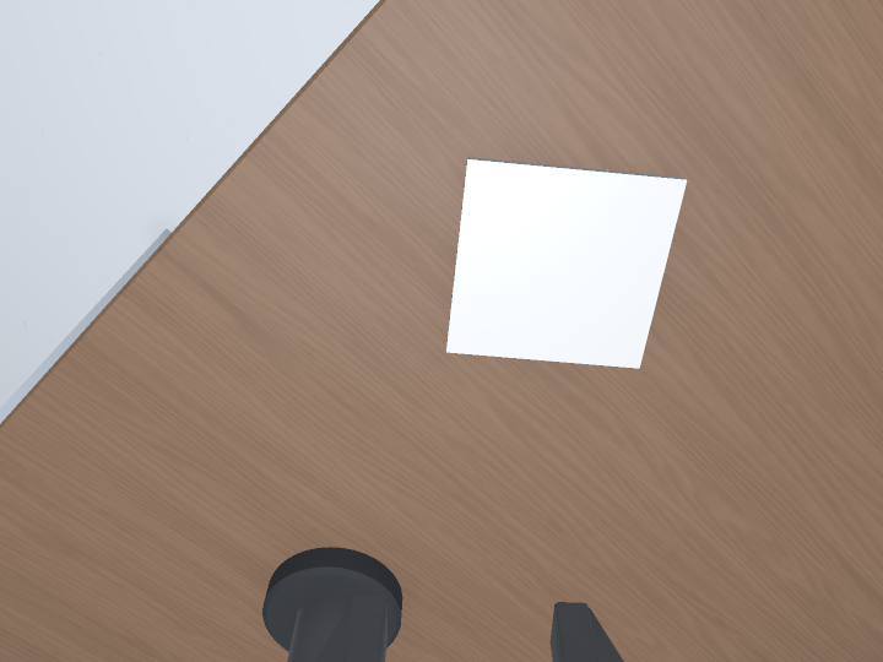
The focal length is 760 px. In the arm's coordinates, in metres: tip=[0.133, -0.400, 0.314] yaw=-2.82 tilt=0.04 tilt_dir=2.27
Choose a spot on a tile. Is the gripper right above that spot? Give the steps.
Tile: pixel (559, 261)
Going straight down, the gripper lands at: (455, 193)
Error right in the image: about 0.055 m
Error up in the image: about -0.034 m
Image right, in the arm's axes = (cos(yaw), sin(yaw)) = (cos(-2.82), sin(-2.82)) = (-0.949, -0.316)
Image up, in the arm's axes = (-sin(yaw), cos(yaw)) = (0.316, -0.949)
Move = error right * image right + error up * image up = 0.055 * (-0.949, -0.316) + (-0.034) * (0.316, -0.949) = (-0.063, 0.015) m
Goal = tip + move = (0.133, -0.400) + (-0.063, 0.015) = (0.070, -0.385) m
Distance to move = sqrt((-0.063)^2 + 0.015^2) = 0.065 m
Lined up (within 0.02 m)? 0.065 >= 0.02, so no
